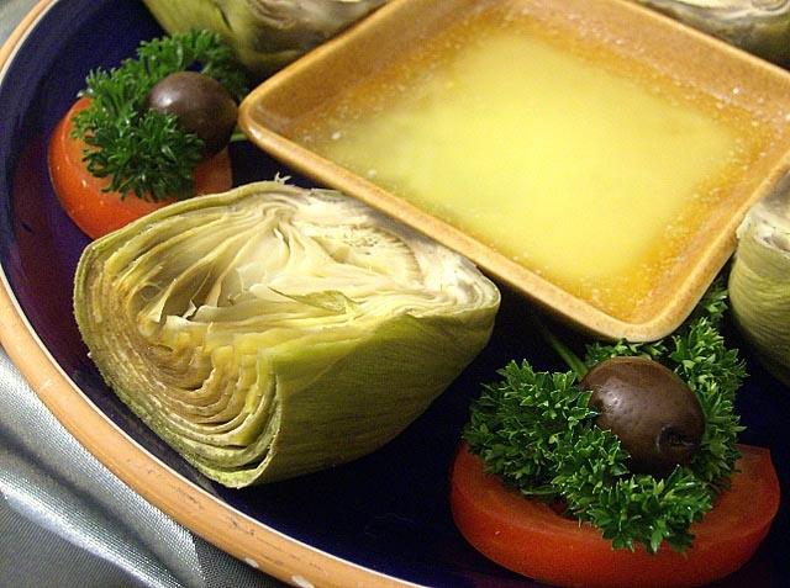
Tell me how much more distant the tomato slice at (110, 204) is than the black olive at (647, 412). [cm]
About 5.8 centimeters.
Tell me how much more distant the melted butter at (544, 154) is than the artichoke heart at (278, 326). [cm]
About 7.0 centimeters.
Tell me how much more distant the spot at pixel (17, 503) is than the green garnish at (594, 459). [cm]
About 4.9 centimeters.
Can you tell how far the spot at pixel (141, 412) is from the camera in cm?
About 27.7 centimeters.
